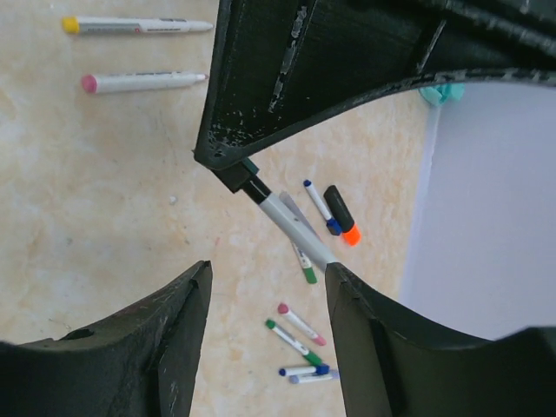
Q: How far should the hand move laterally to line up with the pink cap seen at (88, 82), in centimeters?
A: left: 13.4 centimeters
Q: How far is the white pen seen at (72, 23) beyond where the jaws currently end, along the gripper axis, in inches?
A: ~6.7 inches
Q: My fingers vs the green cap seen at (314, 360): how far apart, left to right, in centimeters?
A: right: 5.7 centimeters
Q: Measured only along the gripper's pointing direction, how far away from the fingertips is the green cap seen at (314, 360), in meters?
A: ~0.071 meters
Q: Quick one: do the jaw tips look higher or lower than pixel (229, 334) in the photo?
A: higher
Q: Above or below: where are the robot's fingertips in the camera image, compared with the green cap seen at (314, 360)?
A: above
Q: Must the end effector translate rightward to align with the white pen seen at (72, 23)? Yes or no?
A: no
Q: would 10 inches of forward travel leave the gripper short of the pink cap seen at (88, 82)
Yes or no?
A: no
